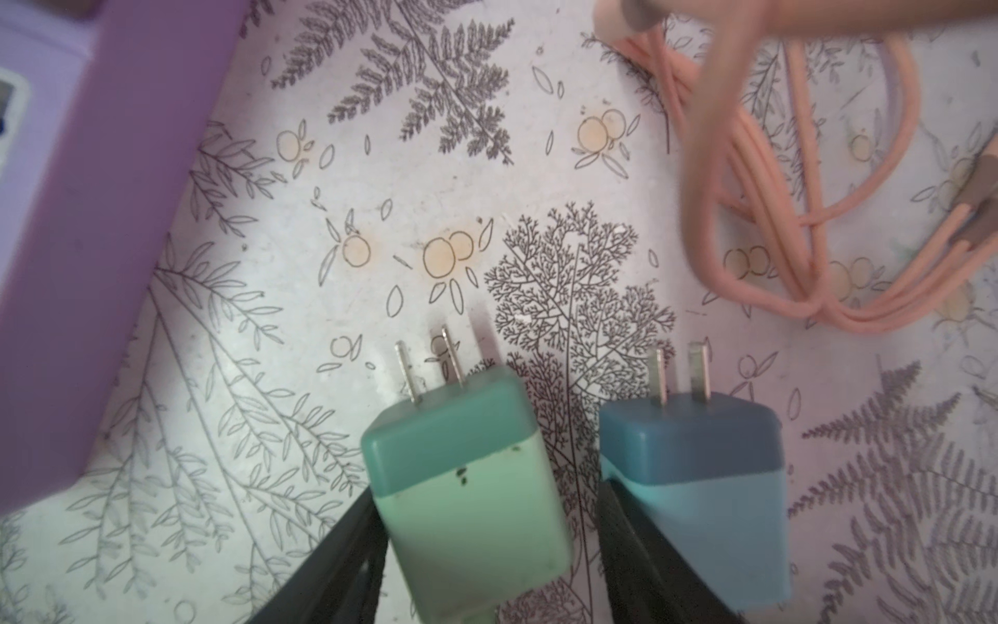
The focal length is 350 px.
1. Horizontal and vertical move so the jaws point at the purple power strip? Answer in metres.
Left by 0.078 m, up by 0.094 m.
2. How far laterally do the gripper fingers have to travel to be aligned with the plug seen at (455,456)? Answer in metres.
Left by 0.007 m.
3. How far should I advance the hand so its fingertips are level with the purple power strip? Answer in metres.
Approx. 0.023 m.
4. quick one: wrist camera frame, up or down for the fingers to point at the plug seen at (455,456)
Up.
